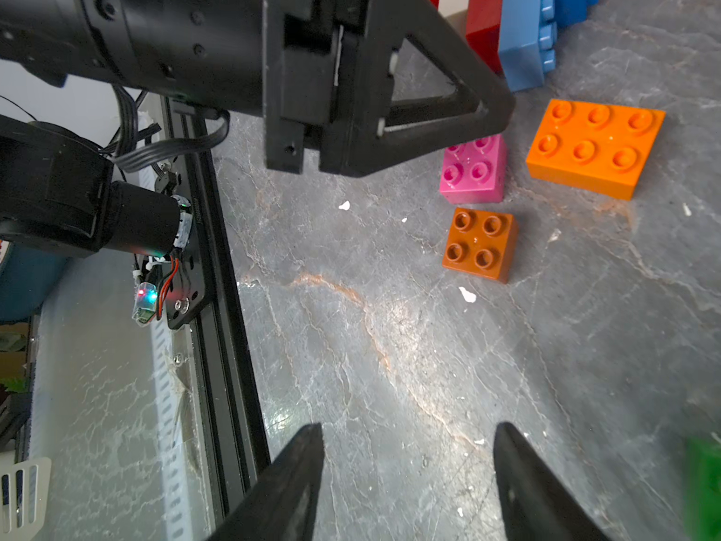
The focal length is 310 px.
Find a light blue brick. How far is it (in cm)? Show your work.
Pixel: (528, 29)
Endpoints: (499, 34), (556, 38)
Span in the image = sqrt((556 - 499)**2 + (38 - 34)**2) = 57 px
True span ~ 2.7 cm
Distance from the camera = focal length * true span / span in the image = 310 * 2.7 / 57 = 14.7 cm
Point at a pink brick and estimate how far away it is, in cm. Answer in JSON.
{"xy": [472, 178], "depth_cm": 16.5}
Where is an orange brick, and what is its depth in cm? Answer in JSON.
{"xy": [593, 141], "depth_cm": 14.3}
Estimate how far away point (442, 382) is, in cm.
17.8
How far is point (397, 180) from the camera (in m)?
0.219
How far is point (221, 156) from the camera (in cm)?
34.7
